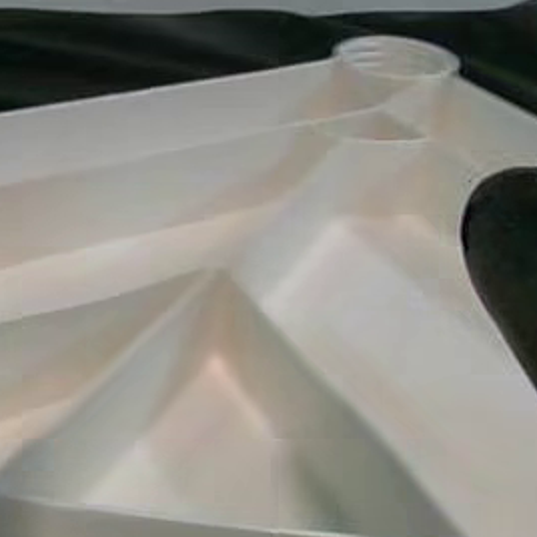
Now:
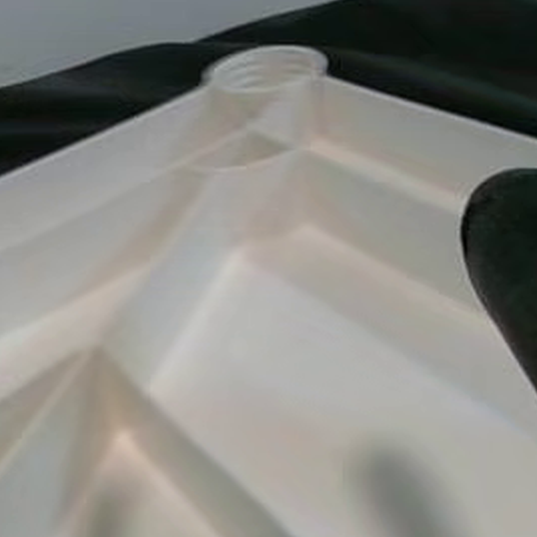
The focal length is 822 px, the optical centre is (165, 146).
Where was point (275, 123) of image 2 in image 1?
[404, 109]
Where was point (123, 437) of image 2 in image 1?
[216, 362]
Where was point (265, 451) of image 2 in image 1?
[355, 408]
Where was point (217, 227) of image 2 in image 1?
[332, 192]
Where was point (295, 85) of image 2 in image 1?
[429, 79]
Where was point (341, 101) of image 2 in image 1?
[467, 105]
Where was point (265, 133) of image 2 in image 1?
[394, 116]
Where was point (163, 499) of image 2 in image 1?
[252, 427]
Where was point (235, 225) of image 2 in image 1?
[347, 195]
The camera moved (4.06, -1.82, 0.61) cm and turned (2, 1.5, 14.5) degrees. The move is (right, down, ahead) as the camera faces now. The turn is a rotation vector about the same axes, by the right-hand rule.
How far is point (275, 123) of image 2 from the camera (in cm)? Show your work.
Match in image 1: (404, 109)
Lens distortion: small
With the camera's turn undone = (404, 109) rotated by (-2, -1.5, -14.5) degrees = (367, 82)
Shift in x = 367 - 275 = 92 px
Pixels from centre = 367 - 165 = 202 px
Depth = (focal length × move right - pixels from centre × move ahead) / shift = (822 × 4.06 - 202 × 0.61) / 92 = (3337.32 - 123.22) / 92 = 3214.1 / 92 = 34.9 cm
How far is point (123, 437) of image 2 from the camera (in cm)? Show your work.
Match in image 1: (216, 362)
Lens distortion: small
With the camera's turn undone = (216, 362) rotated by (-2, -1.5, -14.5) degrees = (251, 375)
Shift in x = 251 - 123 = 128 px
Pixels from centre = 251 - 165 = 86 px
Depth = (focal length × move right - pixels from centre × move ahead) / shift = (822 × 4.06 - 86 × 0.61) / 128 = (3337.32 - 52.46) / 128 = 3284.86 / 128 = 25.7 cm
